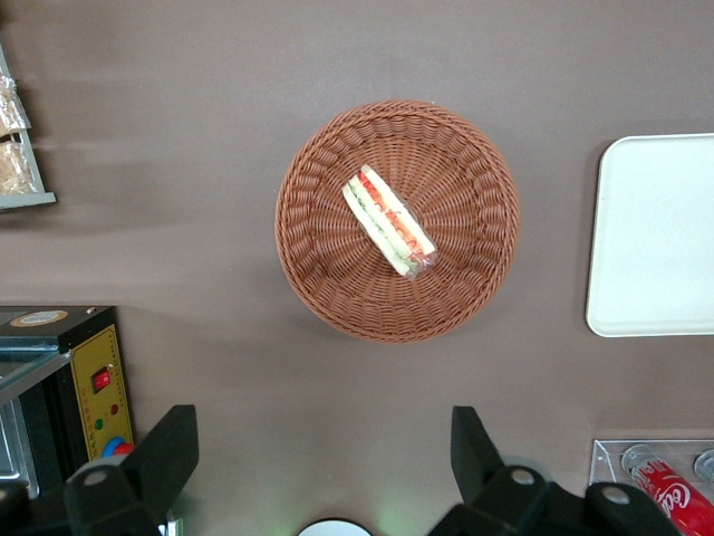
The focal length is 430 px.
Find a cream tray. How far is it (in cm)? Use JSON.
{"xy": [657, 235], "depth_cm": 56.7}
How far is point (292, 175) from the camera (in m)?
0.507
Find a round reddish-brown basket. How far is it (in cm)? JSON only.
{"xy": [473, 197], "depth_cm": 55.1}
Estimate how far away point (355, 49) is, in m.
0.525
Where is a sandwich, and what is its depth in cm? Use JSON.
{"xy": [386, 220], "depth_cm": 48.4}
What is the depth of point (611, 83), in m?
0.526
